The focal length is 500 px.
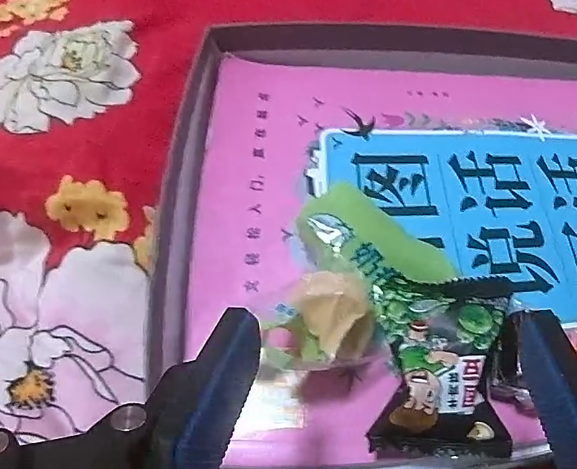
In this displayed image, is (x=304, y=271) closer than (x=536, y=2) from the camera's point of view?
Yes

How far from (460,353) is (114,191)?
16.2 centimetres

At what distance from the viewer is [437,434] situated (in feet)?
0.508

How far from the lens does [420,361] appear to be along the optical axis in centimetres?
16.2

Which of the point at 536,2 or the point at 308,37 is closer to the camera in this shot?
the point at 308,37

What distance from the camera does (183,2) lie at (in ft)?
1.050

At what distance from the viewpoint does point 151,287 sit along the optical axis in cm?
17.7

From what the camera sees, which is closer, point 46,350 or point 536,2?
point 46,350

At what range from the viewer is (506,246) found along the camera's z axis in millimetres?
212

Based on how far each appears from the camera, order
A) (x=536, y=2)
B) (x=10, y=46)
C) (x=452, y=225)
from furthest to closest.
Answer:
(x=536, y=2)
(x=10, y=46)
(x=452, y=225)

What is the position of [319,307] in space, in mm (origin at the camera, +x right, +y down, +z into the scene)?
(10, 25, 172)

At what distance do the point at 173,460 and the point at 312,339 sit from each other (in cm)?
9.7

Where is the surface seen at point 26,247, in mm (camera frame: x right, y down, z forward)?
(-132, 9, 226)

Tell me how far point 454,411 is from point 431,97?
0.178m

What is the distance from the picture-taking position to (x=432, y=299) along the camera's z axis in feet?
0.574

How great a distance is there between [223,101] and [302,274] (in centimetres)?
10.5

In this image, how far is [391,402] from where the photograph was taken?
0.546 ft

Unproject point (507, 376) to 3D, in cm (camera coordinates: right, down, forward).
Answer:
(7.6, 5.3, 16.2)

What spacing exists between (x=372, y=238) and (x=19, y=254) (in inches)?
6.80

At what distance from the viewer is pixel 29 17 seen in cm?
30.5

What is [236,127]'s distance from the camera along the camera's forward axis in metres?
0.251

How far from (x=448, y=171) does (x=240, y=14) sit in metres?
0.181

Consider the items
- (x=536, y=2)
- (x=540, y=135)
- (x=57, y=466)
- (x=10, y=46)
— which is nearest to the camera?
(x=57, y=466)
